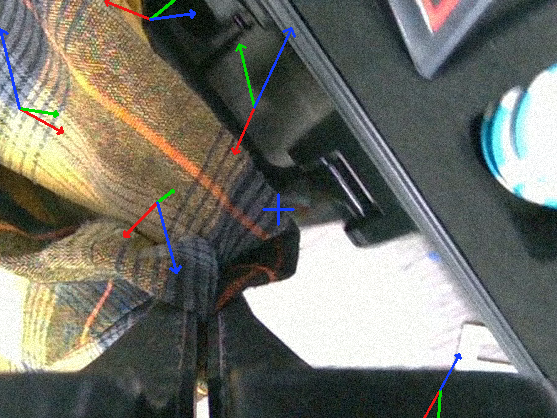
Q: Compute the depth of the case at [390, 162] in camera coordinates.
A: ~0.131 m.
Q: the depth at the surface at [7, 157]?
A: ~0.128 m.
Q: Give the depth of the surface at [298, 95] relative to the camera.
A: ~0.163 m.
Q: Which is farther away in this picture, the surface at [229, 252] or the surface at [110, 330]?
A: The surface at [110, 330].
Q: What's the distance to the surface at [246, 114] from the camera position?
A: ~0.166 m.
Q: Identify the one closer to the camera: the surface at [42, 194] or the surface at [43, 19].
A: The surface at [43, 19].
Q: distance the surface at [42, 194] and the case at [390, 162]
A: ~0.093 m.
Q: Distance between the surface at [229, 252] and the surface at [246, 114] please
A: ~0.056 m.
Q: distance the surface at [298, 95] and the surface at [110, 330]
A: ~0.091 m.
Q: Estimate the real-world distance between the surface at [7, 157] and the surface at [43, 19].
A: ~0.036 m.
